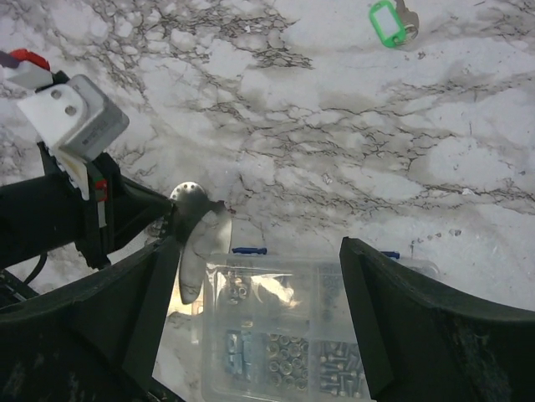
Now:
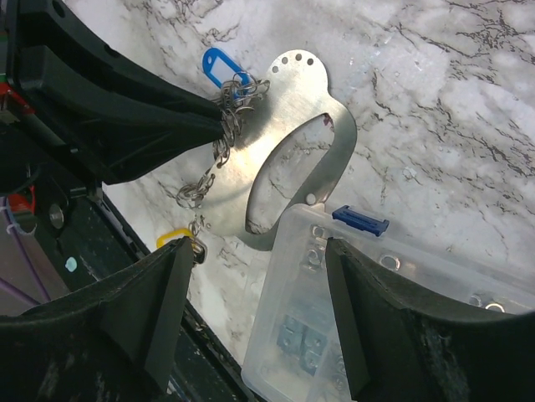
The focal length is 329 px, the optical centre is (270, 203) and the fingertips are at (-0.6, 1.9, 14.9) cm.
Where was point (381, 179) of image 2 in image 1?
[260, 230]
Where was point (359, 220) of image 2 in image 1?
[249, 249]
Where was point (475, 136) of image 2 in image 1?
[297, 193]
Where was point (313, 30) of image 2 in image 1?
[201, 159]
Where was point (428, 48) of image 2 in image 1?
[262, 157]
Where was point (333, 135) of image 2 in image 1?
[226, 213]
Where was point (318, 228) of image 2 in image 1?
[228, 263]
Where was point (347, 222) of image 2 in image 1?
[241, 252]
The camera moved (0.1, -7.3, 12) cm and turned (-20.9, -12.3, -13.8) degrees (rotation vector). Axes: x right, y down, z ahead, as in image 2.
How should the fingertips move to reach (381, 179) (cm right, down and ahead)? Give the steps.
In image 1: (260, 230)
Lens distortion: small
Without the rotation = (260, 230) rotated by (20.9, 12.3, 13.8) degrees = (341, 113)
Shift in y = 113 - 179 = -66 px
Pixels from centre = 113 - 203 = -90 px
Depth = (focal length · move down - pixels from centre · move ahead) / shift = (329 · (-7.3) - (-90) · 12) / (-66) = (-2401.7 - (-1080)) / (-66) = -1321.7 / (-66) = 20.0 cm
Right of the camera = (x - centre x) · depth / focal length = (381 - 270) · 20.0 / 329 = 6.7 cm
Down from the camera = (y - centre y) · depth / focal length = (179 - 203) · 20.0 / 329 = -1.5 cm
From the fingertips = (right, down, depth) - fingertips = (6.7, -1.5, 20.0) - (-0.6, 1.9, 14.9) = (7.3, -3.4, 5.1) cm
If I closed now, would that point be between the fingertips? no
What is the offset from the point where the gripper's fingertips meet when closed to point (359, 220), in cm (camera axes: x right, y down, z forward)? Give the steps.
In image 1: (249, 249)
Lens distortion: small
Without the rotation = (249, 249) rotated by (20.9, 12.3, 13.8) degrees = (325, 130)
Shift in y = 130 - 220 = -90 px
Pixels from centre = 130 - 203 = -73 px
Depth = (focal length · move down - pixels from centre · move ahead) / shift = (329 · (-7.3) - (-73) · 12) / (-90) = (-2401.7 - (-876)) / (-90) = -1525.7 / (-90) = 17.0 cm
Right of the camera = (x - centre x) · depth / focal length = (359 - 270) · 17.0 / 329 = 4.6 cm
Down from the camera = (y - centre y) · depth / focal length = (220 - 203) · 17.0 / 329 = 0.9 cm
From the fingertips = (right, down, depth) - fingertips = (4.6, 0.9, 17.0) - (-0.6, 1.9, 14.9) = (5.2, -1.0, 2.1) cm
If I closed now, would that point be between the fingertips? no
